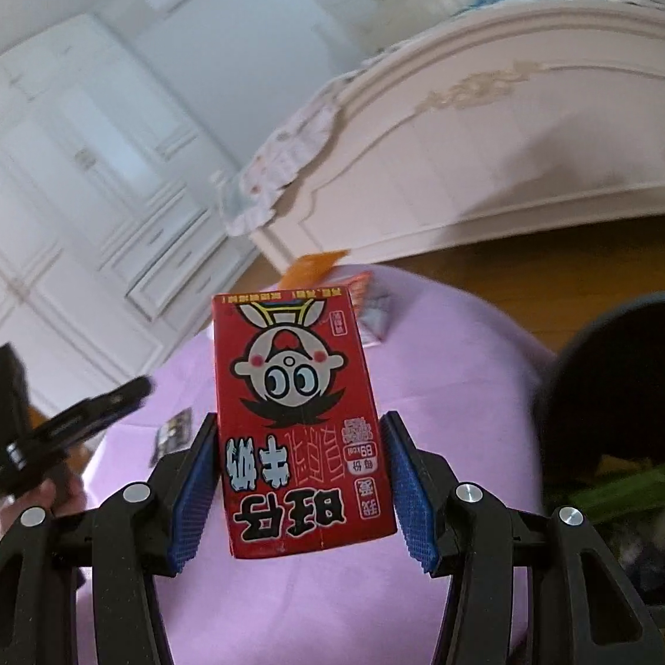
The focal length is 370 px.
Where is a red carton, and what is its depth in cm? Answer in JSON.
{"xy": [303, 463], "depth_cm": 10.2}
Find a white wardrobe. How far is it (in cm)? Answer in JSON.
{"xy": [48, 205], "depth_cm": 172.8}
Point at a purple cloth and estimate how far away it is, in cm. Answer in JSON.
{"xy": [336, 628], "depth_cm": 13.5}
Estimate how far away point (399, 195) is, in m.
0.954
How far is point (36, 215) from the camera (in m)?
1.676
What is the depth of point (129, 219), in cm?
209.1
